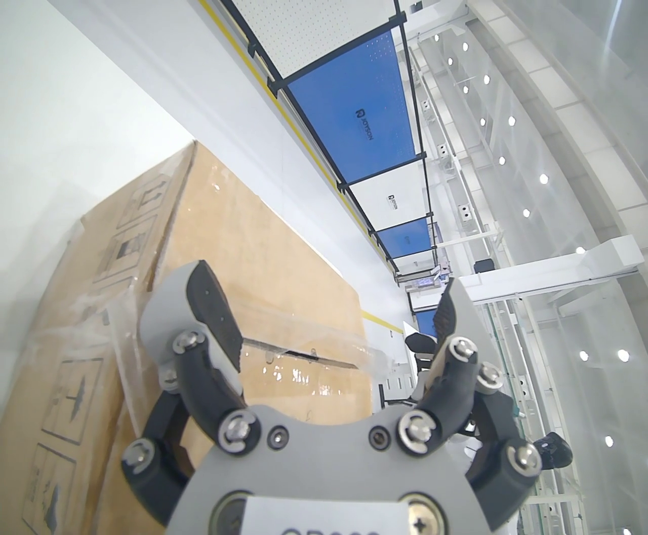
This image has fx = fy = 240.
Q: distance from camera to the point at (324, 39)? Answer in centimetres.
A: 174.3
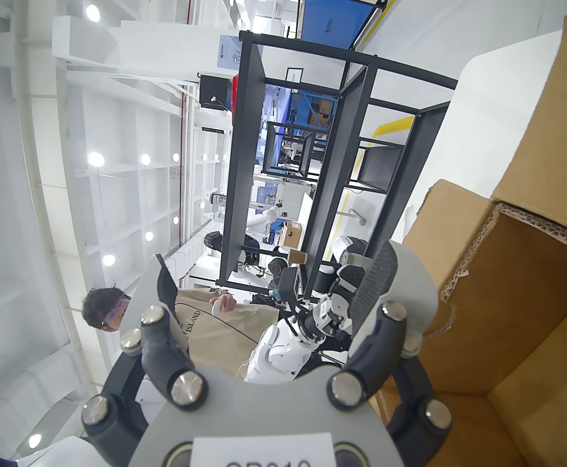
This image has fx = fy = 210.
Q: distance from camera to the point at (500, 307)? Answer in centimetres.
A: 17.8
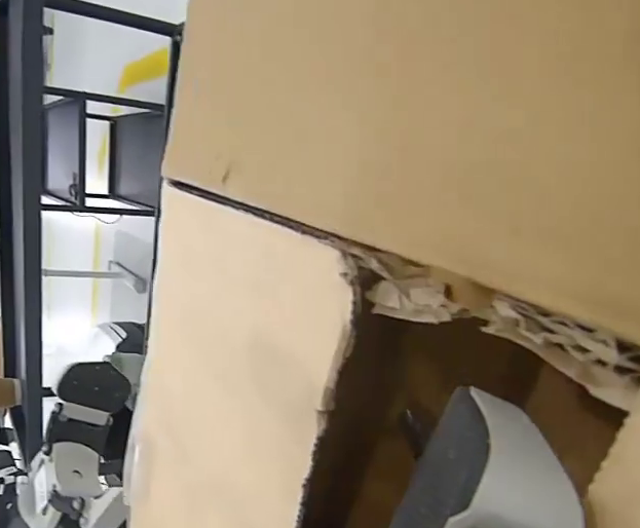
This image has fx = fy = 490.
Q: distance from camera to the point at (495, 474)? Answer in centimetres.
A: 7.9
